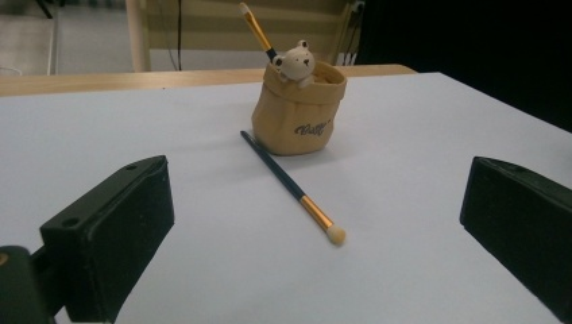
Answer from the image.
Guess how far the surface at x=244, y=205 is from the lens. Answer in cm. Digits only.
22.8
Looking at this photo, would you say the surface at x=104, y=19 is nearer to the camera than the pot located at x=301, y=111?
Nope
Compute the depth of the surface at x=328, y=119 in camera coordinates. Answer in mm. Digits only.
281
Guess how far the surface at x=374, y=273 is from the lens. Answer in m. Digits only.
0.200
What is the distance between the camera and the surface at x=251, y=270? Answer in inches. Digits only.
7.3
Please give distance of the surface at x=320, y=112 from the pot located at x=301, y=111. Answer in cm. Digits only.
2.0
